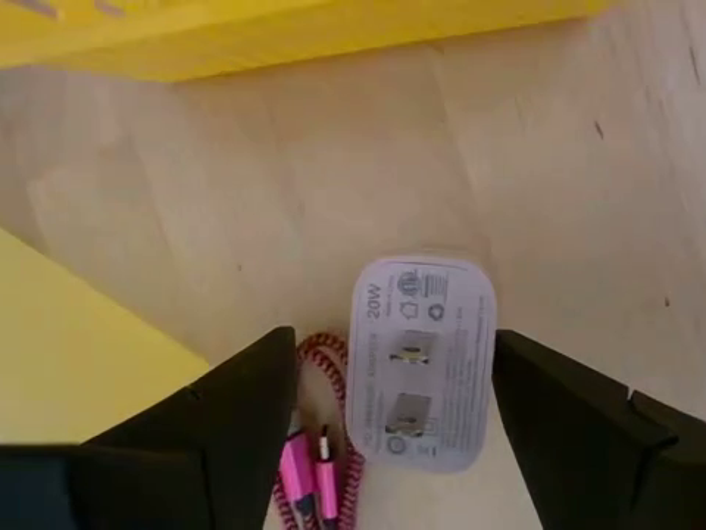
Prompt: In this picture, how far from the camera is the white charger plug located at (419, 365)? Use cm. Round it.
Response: Close to 9cm.

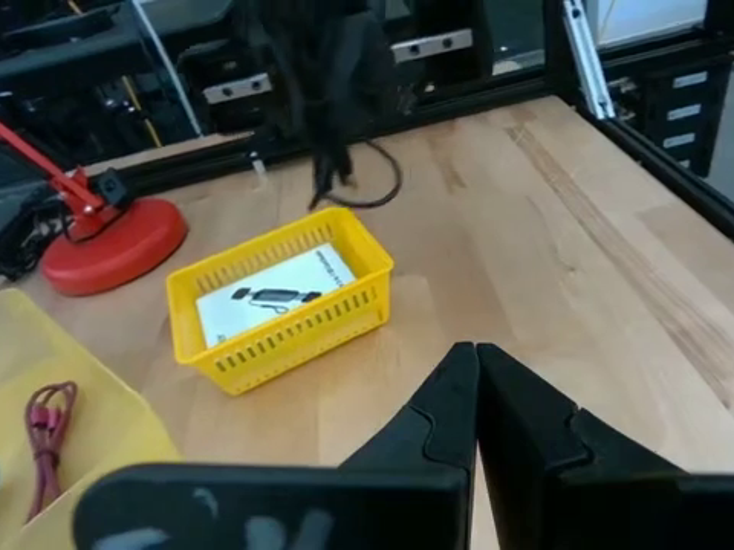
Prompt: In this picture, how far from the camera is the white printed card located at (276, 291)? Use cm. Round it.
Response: Close to 39cm.

